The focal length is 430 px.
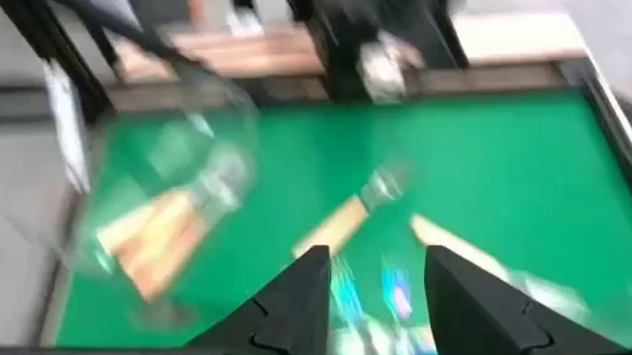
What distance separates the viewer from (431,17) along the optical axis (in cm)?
41.6

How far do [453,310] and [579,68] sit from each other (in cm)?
72.4

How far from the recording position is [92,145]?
0.616m

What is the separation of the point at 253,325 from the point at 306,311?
0.035 ft

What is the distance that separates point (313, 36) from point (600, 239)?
46.7cm

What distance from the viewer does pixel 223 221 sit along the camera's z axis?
21.67 inches

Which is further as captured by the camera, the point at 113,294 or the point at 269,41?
the point at 269,41

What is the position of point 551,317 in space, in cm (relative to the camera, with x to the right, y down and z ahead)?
(3.8, 2.2, 6.7)

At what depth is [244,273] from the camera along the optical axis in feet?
1.676

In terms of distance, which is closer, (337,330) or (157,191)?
(337,330)

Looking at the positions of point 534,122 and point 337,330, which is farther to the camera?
point 534,122

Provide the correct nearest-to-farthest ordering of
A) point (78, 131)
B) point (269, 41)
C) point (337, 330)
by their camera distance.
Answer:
point (337, 330) → point (78, 131) → point (269, 41)

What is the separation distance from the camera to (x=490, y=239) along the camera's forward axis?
52.7 centimetres

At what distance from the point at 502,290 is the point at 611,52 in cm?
236.7

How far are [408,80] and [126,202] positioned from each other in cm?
43.9

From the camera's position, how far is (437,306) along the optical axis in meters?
0.091

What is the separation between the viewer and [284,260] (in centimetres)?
51.8

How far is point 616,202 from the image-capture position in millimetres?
550

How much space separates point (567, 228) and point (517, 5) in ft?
6.527

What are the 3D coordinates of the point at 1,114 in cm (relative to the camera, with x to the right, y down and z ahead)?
(-46.3, -9.3, 64.9)

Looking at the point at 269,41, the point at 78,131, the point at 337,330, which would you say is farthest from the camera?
the point at 269,41

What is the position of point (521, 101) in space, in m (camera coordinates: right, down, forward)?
(0.316, -0.117, 0.653)

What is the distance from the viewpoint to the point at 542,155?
1.959 feet
